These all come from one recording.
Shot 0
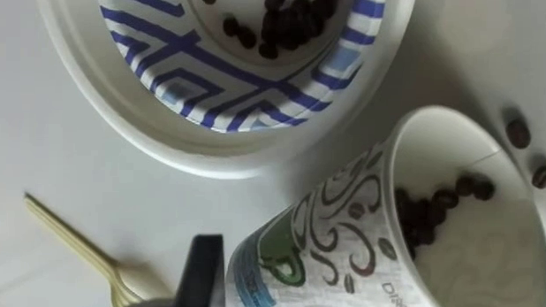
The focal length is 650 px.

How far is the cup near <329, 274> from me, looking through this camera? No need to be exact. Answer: Approximately 23 centimeters.
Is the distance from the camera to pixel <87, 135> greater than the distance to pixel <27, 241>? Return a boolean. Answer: False
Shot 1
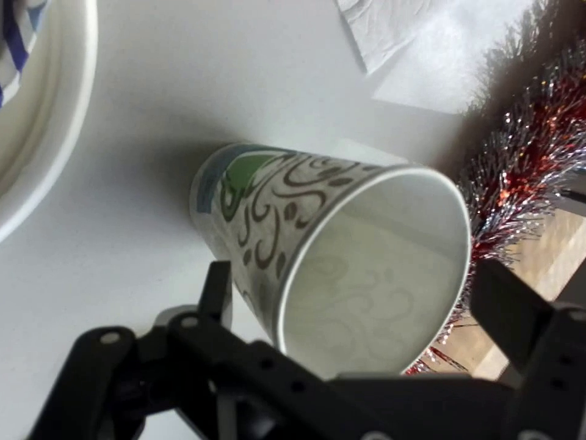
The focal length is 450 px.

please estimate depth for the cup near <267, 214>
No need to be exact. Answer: Approximately 16 centimeters.
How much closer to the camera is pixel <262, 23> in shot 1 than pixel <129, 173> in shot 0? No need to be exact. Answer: 17 centimeters.
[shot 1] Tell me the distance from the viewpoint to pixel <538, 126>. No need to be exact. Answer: Approximately 36 centimeters.
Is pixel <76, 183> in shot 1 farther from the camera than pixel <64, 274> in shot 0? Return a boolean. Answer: False
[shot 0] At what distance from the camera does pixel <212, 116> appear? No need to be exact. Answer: Approximately 29 centimeters.
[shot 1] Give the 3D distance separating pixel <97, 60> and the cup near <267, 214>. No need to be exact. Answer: Approximately 10 centimeters.
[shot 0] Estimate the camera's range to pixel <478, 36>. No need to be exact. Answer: Approximately 25 centimeters.
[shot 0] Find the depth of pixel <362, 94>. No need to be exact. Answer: Approximately 27 centimeters.
